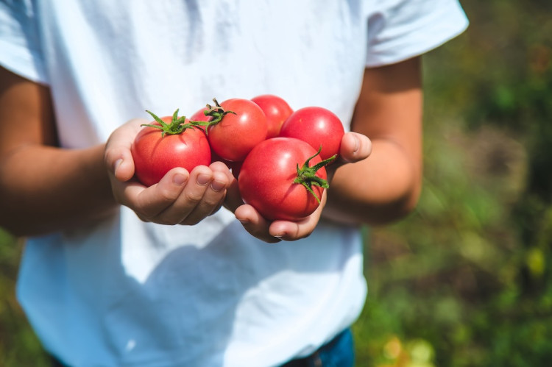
**Does the tomato calyx at pixel x=311, y=174 have a width larger than 6 cm? Write 1 for yes and 0 for no.**
0

**Measure longest side of the cluster of tomatoes at pixel x=249, y=151. Report lengths in cm. No need to be exact.**
Approximately 15 cm

**10 cm: is the tomato at pixel x=282, y=179 wider than that? Write 1 for yes and 0 for no.**
0

